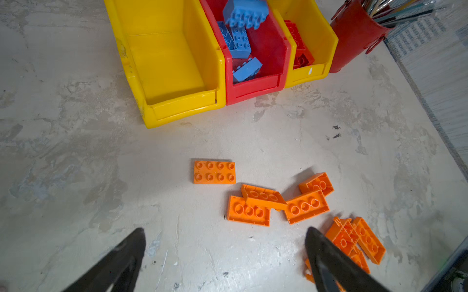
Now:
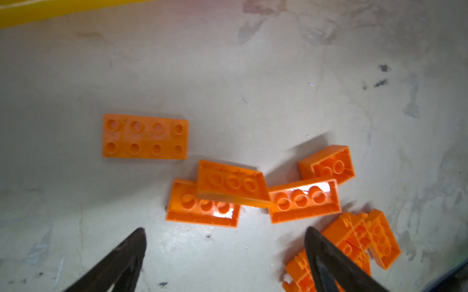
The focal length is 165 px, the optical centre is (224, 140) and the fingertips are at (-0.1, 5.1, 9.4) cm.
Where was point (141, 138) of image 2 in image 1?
[212, 171]
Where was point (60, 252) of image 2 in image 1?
[166, 247]
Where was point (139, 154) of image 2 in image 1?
[212, 180]
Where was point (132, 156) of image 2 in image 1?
[208, 182]
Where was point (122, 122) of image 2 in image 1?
[202, 163]
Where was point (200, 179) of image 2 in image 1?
[245, 193]
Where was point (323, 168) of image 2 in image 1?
[313, 186]
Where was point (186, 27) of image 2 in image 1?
[229, 116]
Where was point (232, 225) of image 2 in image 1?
[266, 225]
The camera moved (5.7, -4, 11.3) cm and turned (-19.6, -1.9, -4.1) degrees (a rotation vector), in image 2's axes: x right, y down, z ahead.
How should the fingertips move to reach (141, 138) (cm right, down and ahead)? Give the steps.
Match in image 1: (212, 171)
Lens distortion: small
Corrected for the turn = (212, 171) rotated by (19.6, 1.9, 4.1) degrees = (217, 113)
Disparity in x = 217 - 141 = 76 px
Pixels from centre = 217 - 224 = -7 px
Depth = (focal length × move right - pixels from centre × move ahead) / disparity = (165 × 5.7 - (-7) × 11.3) / 76 = (940.5 - (-79.1)) / 76 = 1019.6 / 76 = 13.4 cm
Right of the camera = (x - centre x) × depth / focal length = (141 - 224) × 13.4 / 165 = -6.7 cm
Down from the camera = (y - centre y) × depth / focal length = (138 - 140) × 13.4 / 165 = -0.2 cm
From the fingertips = (right, down, depth) - fingertips = (-6.7, -0.2, 13.4) - (-0.1, 5.1, 9.4) = (-6.6, -5.3, 4.0) cm
If I closed now, would that point be between the fingertips? no
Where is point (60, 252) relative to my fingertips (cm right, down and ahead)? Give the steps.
Match in image 1: (166, 247)
Lens distortion: small
Corrected for the turn = (166, 247) rotated by (19.6, 1.9, 4.1) degrees = (175, 175)
Disparity in x = 175 - 60 = 115 px
Pixels from centre = 175 - 224 = -49 px
Depth = (focal length × move right - pixels from centre × move ahead) / disparity = (165 × 5.7 - (-49) × 11.3) / 115 = (940.5 - (-553.7)) / 115 = 1494.2 / 115 = 13.0 cm
Right of the camera ≈ -13.0 cm
Down from the camera ≈ 8.4 cm
From the fingertips = (right, down, depth) - fingertips = (-13.0, 8.4, 13.0) - (-0.1, 5.1, 9.4) = (-12.9, 3.3, 3.6) cm
If I closed now, would that point be between the fingertips? no
